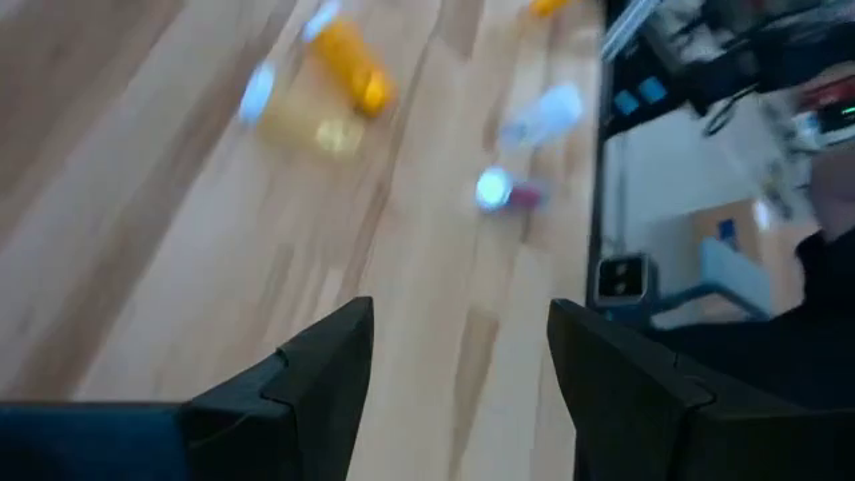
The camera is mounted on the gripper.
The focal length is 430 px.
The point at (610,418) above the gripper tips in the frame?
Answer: No.
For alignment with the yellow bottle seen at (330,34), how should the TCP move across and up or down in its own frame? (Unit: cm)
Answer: It's 6.9 centimetres left and 8.5 centimetres up.
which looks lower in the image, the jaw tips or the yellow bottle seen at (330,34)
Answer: In the image, the jaw tips appear lower than the yellow bottle seen at (330,34).
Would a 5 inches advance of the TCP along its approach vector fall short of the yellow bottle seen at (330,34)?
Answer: yes
